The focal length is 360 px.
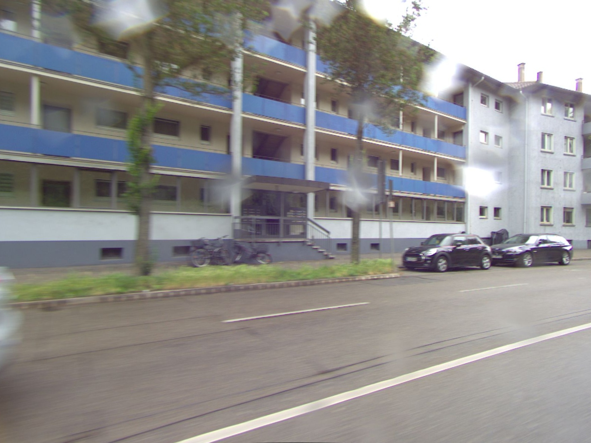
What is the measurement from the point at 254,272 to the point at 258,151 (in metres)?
10.3

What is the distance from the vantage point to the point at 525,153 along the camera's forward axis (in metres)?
27.4

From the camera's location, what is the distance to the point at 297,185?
16.0 meters

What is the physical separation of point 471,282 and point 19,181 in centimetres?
1464

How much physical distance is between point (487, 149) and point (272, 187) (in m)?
19.1

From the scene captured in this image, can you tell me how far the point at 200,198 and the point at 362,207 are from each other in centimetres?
980

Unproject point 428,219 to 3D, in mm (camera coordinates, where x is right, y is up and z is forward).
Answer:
(8459, 135, 23004)

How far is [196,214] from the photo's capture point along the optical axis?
1448 cm

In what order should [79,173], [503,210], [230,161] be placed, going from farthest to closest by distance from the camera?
[503,210]
[230,161]
[79,173]

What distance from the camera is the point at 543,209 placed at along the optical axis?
28543mm

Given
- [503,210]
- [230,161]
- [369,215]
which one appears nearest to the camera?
[230,161]

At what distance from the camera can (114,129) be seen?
45.9ft

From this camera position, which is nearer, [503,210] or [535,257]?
[535,257]

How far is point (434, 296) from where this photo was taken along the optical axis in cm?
790

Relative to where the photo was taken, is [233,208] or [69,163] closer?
[69,163]

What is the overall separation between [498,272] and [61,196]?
15.8m

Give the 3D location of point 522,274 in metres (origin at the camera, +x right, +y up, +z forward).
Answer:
(7.24, -1.64, 11.50)

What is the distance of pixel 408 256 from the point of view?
13.9 metres

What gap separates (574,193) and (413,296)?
96.8ft

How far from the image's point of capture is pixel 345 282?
10.3 meters

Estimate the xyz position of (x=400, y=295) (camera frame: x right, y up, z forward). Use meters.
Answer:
(2.32, -1.56, 7.94)

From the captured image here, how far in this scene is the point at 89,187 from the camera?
13.5 m

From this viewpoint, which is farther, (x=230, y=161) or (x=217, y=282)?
(x=230, y=161)
